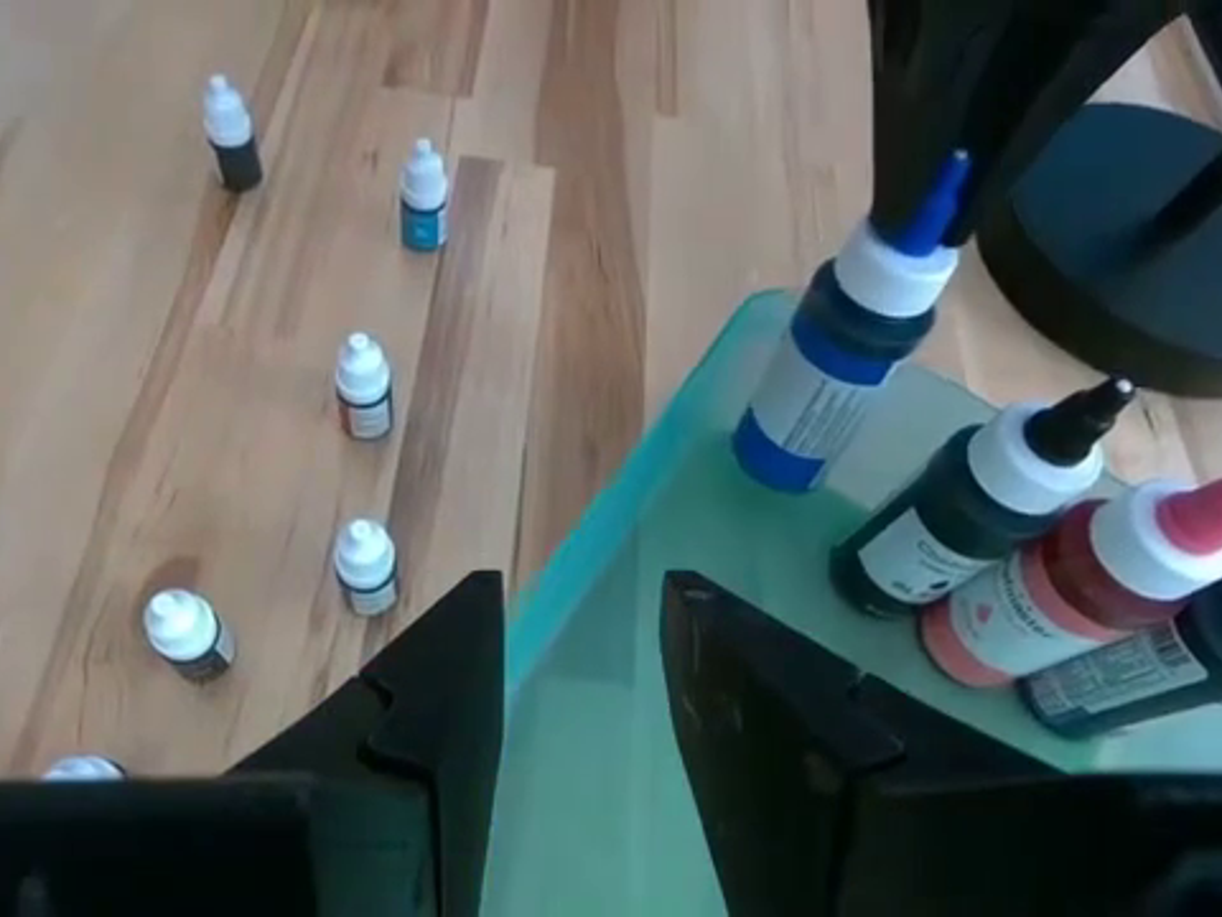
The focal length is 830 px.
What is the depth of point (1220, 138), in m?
0.387
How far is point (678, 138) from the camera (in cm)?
39.5
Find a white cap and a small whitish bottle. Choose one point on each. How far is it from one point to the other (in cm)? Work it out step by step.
White cap: at (892, 281), depth ~ 21.2 cm
Small whitish bottle: at (365, 551), depth ~ 23.8 cm
Difference across the image ~ 15.7 cm
Depth difference = 23.8 - 21.2 = 2.6 cm
Distance = sqrt(difference across the image**2 + depth difference**2) = sqrt(15.7**2 + 2.6**2) = 15.9 cm
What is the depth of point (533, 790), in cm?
25.1
